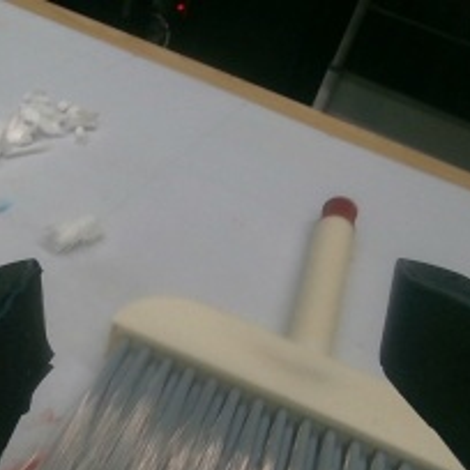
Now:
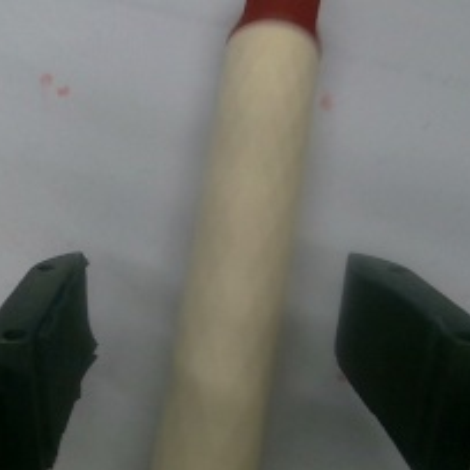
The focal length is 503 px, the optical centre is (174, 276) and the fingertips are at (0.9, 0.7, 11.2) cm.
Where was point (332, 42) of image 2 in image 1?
[359, 234]
